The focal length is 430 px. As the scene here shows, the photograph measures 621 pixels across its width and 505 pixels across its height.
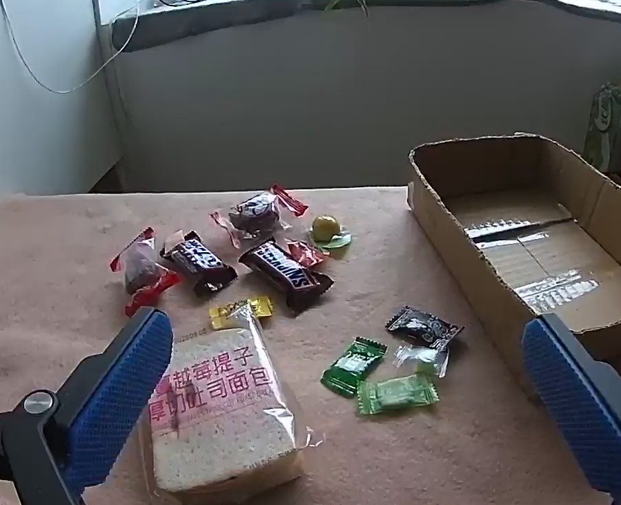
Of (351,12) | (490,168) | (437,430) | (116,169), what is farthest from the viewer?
(116,169)

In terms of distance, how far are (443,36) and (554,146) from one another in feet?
1.53

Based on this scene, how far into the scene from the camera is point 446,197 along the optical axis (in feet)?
1.41

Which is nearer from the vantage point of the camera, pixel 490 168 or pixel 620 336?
pixel 620 336

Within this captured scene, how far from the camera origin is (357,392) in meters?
0.26

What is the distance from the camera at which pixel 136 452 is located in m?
0.23

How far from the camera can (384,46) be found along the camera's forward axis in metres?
0.76

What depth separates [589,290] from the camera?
294 millimetres

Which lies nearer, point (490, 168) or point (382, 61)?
point (490, 168)

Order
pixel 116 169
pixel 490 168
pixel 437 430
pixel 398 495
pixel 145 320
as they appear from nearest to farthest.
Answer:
pixel 145 320 → pixel 398 495 → pixel 437 430 → pixel 490 168 → pixel 116 169

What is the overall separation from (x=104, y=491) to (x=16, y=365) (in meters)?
0.14

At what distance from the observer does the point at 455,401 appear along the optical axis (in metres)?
0.24

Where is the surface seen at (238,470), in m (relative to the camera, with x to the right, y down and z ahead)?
(-0.037, 0.110, 0.192)

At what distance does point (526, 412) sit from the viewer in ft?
0.75

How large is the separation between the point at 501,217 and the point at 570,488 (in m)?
0.28

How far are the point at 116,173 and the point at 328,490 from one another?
0.95 meters

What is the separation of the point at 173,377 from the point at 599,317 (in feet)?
0.99

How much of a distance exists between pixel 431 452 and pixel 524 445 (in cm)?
5.6

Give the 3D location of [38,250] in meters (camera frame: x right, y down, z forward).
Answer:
(-0.310, 0.009, 0.414)

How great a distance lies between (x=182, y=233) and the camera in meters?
0.42

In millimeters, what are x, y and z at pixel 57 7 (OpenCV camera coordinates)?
(-505, -445, 613)

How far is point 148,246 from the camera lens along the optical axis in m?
0.36
